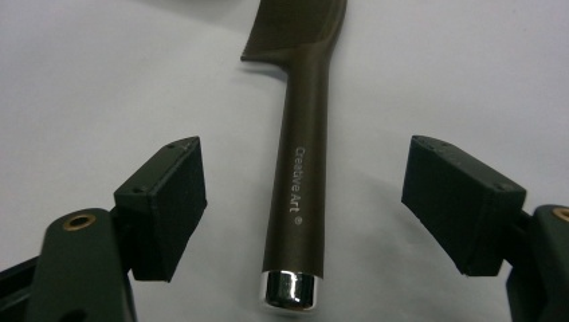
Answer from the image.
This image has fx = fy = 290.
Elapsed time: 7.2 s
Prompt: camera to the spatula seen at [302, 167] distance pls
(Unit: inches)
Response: 4.1

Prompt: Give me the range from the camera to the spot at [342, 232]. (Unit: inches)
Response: 4.2

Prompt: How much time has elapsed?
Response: 7.2 s

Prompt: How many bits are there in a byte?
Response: Eight bits.

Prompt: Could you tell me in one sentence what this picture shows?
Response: A dark kitchen utensil with a shiny tip on its handle lies on a pale surface between the two black jaws of a gripper.

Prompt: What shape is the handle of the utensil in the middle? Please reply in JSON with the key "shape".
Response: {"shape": "long and roughly cylindrical"}

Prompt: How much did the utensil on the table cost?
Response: Can't tell from the photo.

